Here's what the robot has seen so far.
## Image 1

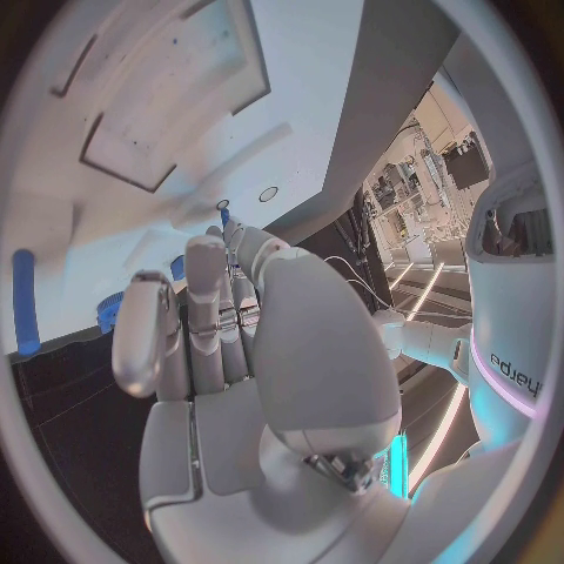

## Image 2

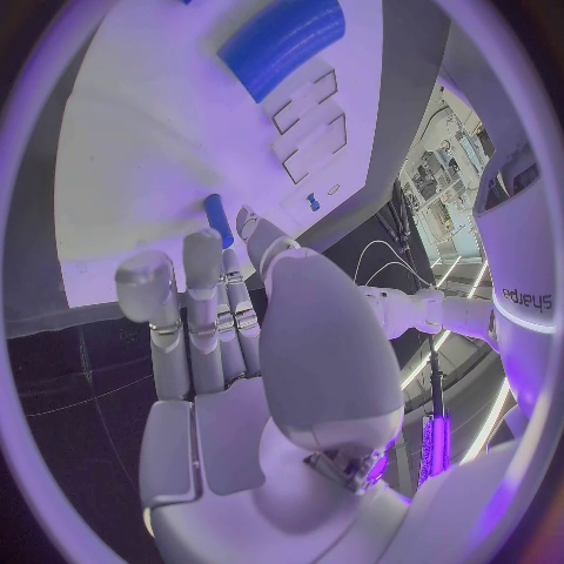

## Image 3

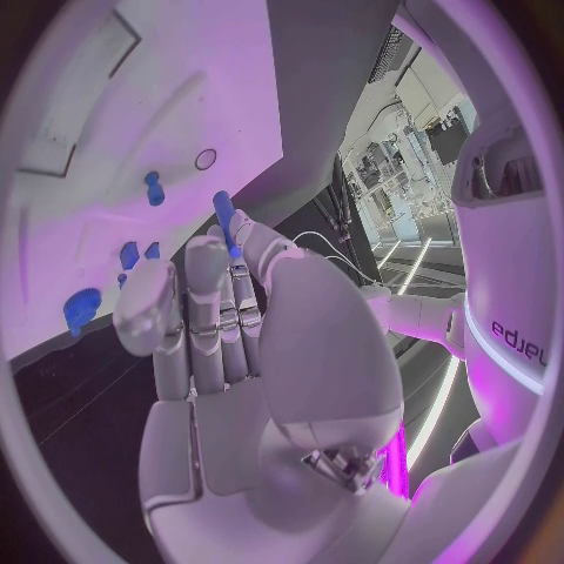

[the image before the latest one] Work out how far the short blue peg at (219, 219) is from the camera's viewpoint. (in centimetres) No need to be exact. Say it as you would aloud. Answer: twelve centimetres
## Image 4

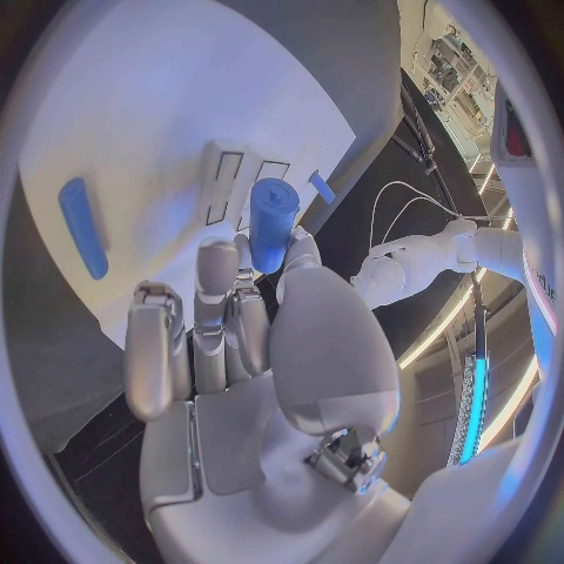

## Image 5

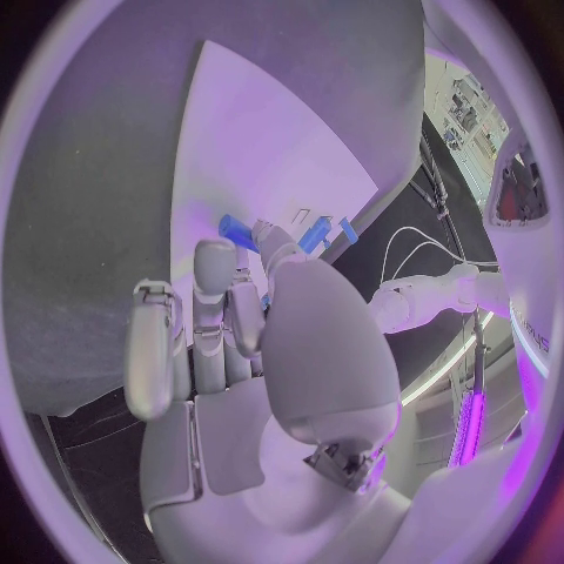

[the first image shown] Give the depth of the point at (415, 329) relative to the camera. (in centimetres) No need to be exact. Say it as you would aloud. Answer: thirty-five centimetres
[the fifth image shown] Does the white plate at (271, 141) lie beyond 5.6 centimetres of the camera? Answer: yes
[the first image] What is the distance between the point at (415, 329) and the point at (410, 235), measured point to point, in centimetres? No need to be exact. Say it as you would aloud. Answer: three hundred eighty-five centimetres
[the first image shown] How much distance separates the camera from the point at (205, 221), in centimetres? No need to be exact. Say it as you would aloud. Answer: fourteen centimetres
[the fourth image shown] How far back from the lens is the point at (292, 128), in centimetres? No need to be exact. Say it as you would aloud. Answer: twelve centimetres
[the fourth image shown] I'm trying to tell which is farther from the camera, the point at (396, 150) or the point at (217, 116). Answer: the point at (396, 150)
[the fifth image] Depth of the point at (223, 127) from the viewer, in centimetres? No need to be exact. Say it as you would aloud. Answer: six centimetres
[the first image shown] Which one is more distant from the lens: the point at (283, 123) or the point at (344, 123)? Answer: the point at (344, 123)
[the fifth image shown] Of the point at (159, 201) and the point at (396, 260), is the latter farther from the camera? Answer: yes
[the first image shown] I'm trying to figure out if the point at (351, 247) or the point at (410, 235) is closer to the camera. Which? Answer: the point at (351, 247)
